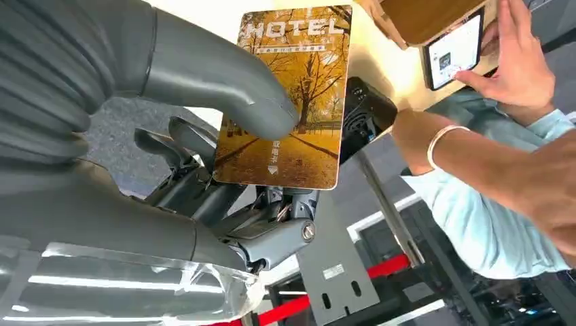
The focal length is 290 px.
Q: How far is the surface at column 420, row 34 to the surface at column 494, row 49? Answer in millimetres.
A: 346 mm.
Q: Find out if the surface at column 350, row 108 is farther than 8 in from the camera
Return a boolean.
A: True
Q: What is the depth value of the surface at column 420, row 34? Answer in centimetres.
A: 21.4 cm.
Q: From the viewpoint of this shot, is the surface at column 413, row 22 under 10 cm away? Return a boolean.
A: False
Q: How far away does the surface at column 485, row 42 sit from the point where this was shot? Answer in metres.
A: 0.437 m.
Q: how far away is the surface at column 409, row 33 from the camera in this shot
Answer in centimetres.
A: 22.0 cm.
